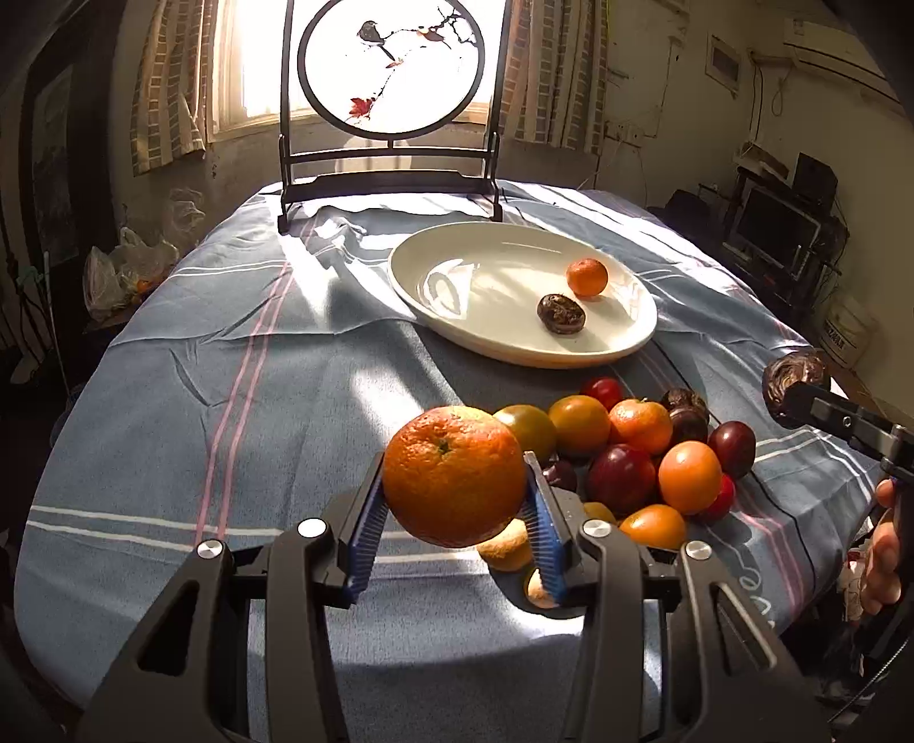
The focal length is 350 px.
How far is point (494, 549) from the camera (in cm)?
14.0
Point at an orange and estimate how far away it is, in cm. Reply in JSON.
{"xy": [452, 475], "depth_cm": 9.1}
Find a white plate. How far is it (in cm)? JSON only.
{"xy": [477, 279], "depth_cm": 34.1}
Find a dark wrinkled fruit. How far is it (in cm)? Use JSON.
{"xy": [560, 313], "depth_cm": 27.8}
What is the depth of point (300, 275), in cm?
33.5
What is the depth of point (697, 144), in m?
1.054
